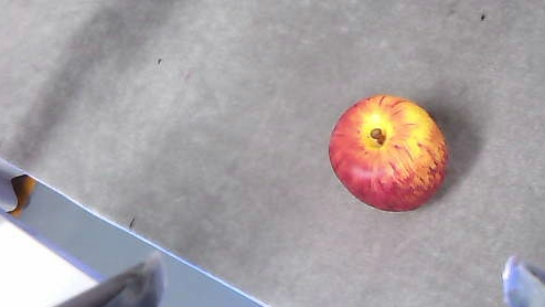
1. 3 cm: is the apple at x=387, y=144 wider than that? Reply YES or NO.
YES
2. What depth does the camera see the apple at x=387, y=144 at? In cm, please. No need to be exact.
Maybe 30 cm.
